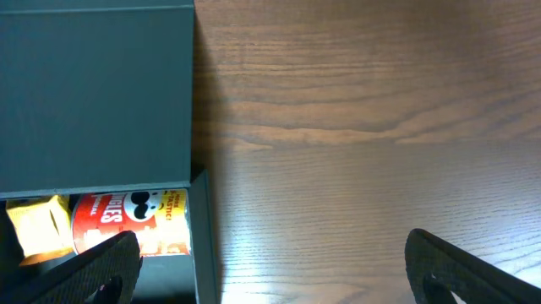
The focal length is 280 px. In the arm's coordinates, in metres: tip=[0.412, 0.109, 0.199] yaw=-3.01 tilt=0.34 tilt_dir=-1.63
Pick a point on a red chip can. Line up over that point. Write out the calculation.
Red chip can: pixel (147, 212)
Spot straight below the gripper: (256, 164)
Error right in the picture ≈ -0.094 m
Error up in the picture ≈ -0.032 m
Picture right, in the arm's axes = (cos(yaw), sin(yaw)) = (cos(-3.01), sin(-3.01)) = (-0.991, -0.131)
Picture up, in the arm's axes = (-sin(yaw), cos(yaw)) = (0.131, -0.991)
Move = error right * picture right + error up * picture up = -0.094 * (-0.991, -0.131) + (-0.032) * (0.131, -0.991) = (0.089, 0.044) m
Target = tip + move = (0.412, 0.109) + (0.089, 0.044) = (0.501, 0.153) m
Length of the move = sqrt(0.089^2 + 0.044^2) = 0.099 m
Lined up to begin with (within 0.02 m)? 0.099 >= 0.02, so no
